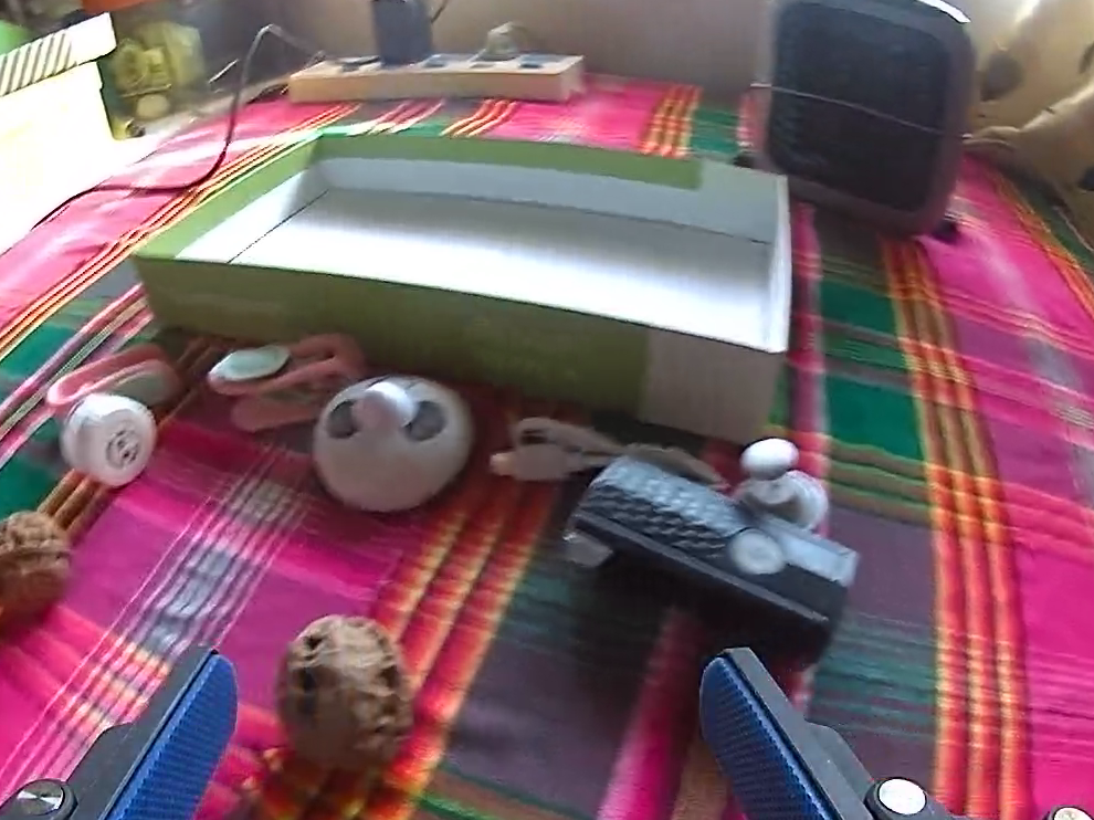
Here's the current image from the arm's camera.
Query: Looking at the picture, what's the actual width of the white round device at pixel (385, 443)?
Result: around 1.8 inches
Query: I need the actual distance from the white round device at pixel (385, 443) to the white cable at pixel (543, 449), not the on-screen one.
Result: around 1.7 inches
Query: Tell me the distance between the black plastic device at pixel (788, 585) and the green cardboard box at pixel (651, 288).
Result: around 6.2 inches
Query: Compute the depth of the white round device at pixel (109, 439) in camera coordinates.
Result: around 7.5 inches
